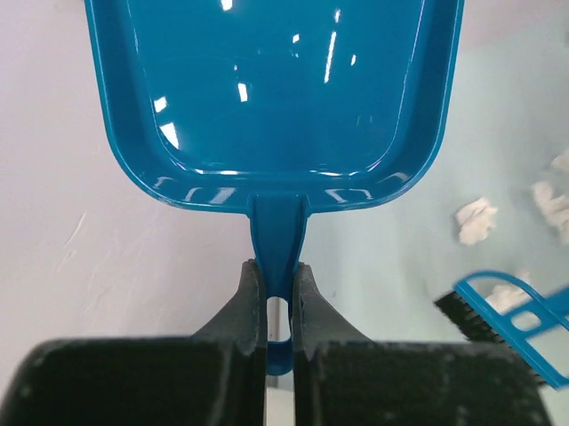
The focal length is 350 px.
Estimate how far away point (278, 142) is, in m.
0.13
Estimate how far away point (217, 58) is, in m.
0.12
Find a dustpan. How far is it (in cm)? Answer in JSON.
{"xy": [276, 89], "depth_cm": 12.5}
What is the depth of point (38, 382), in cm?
3.2
